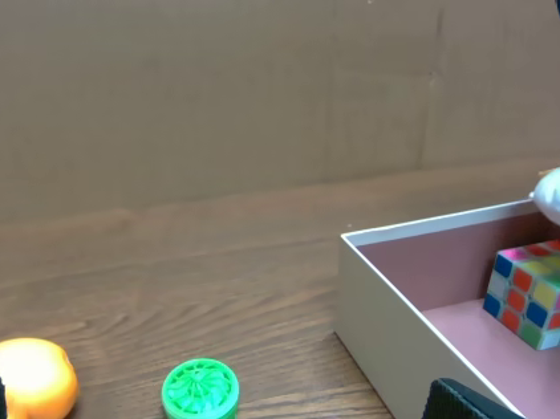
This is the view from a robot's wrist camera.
Robot, is the coloured cube under 19 cm from your finger tips? Answer: No
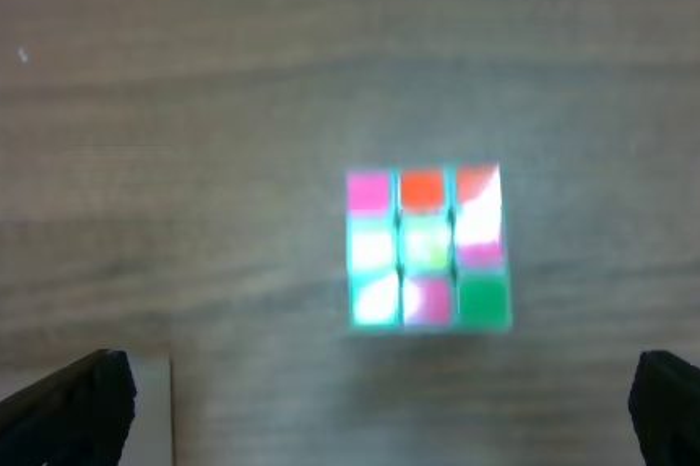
Robot, is the box seen at 153,426 under 10 cm from your finger tips? Answer: No
